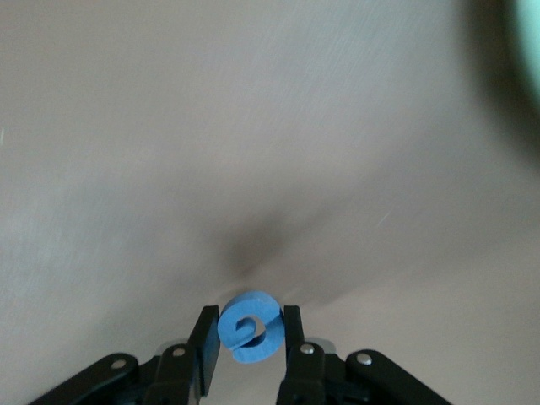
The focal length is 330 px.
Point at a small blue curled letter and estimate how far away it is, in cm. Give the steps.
Position in the image: (250, 329)
Endpoints: (236, 296), (267, 357)
Size in the image = √((267 − 236)² + (357 − 296)²) = 68 px
Physical size ≈ 3.1 cm
Distance from the camera = focal length × physical size / size in the image = 330 × 3.1 / 68 = 15.0 cm
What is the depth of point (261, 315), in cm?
14.6
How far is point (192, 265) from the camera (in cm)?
17.7
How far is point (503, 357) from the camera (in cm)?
19.5
